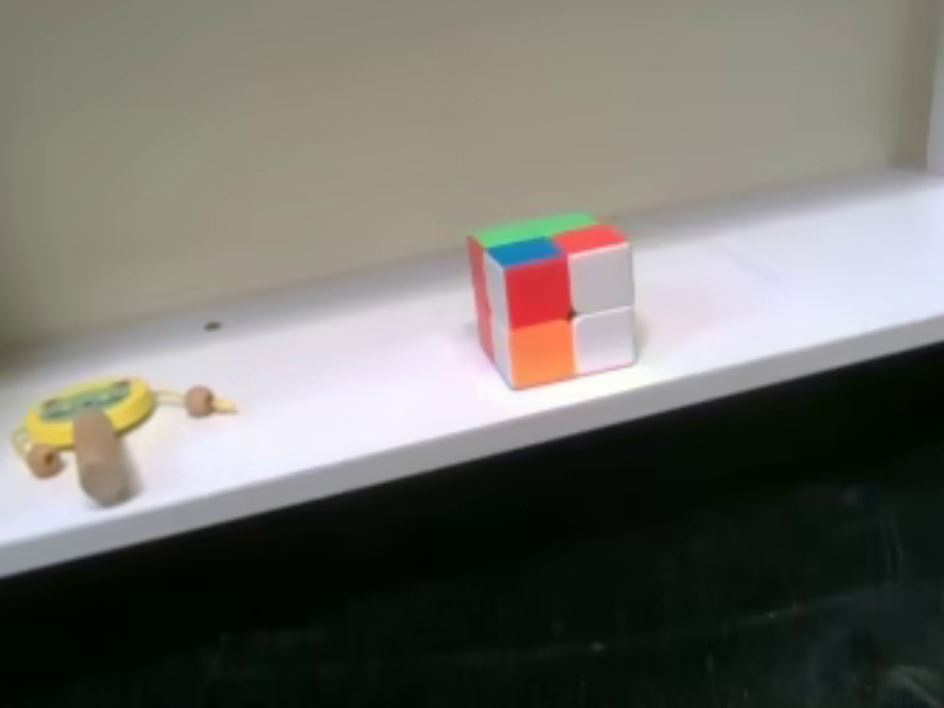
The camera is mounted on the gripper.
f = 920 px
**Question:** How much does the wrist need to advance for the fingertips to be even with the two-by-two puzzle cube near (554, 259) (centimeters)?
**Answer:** Approx. 24.5 cm.

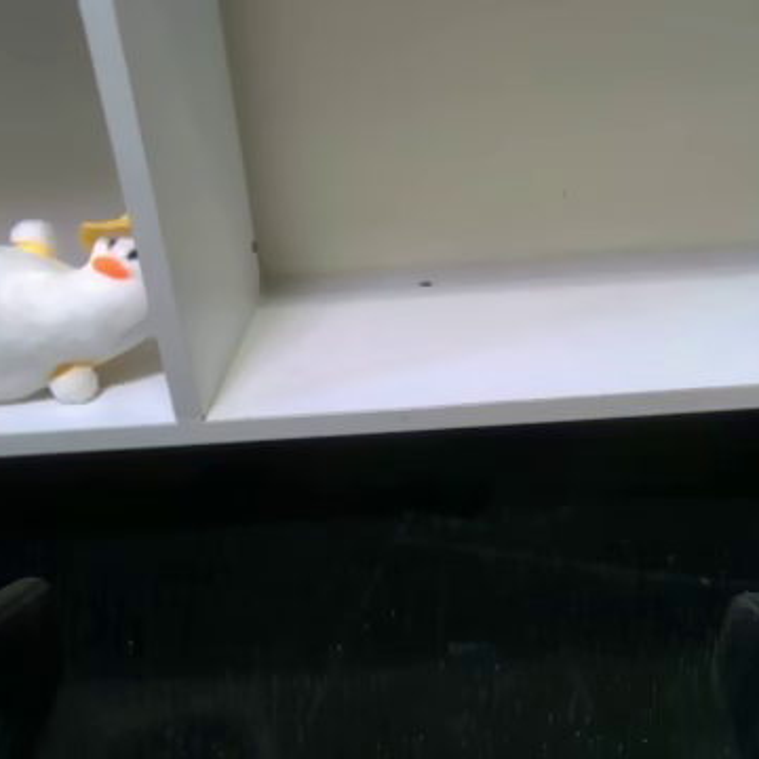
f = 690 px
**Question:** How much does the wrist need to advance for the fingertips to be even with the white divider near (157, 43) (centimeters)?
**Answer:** Approx. 24.4 cm.

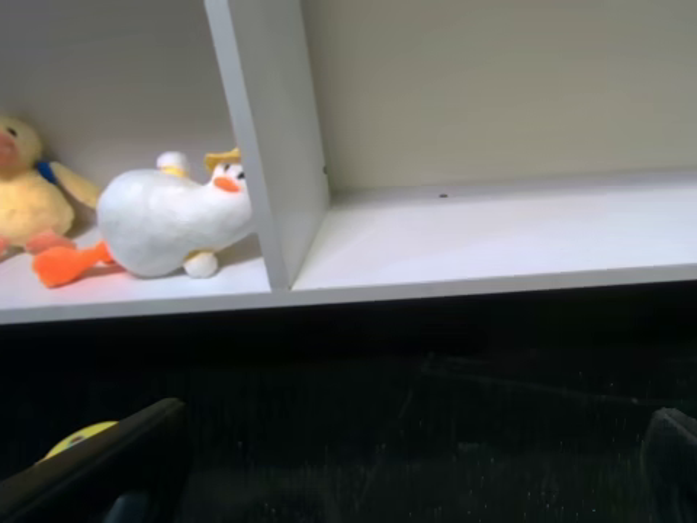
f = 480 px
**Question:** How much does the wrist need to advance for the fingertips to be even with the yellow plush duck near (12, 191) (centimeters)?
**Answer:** Approx. 28.3 cm.

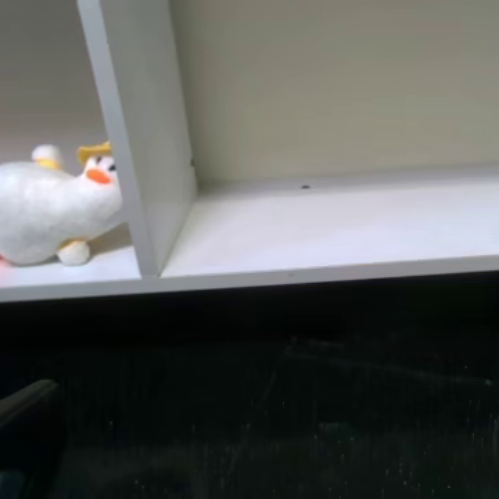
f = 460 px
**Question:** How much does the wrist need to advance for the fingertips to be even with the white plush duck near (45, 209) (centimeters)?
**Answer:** Approx. 21.5 cm.

